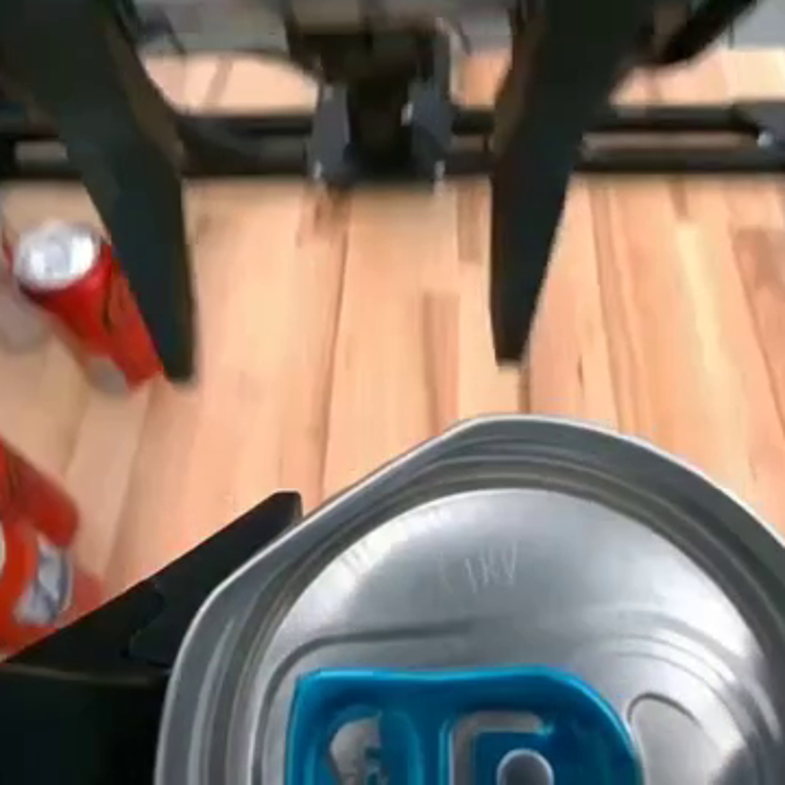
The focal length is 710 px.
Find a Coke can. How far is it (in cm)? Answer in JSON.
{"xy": [70, 275], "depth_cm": 43.8}
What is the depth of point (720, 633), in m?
0.071
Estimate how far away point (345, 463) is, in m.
0.495
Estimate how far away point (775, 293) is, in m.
0.555
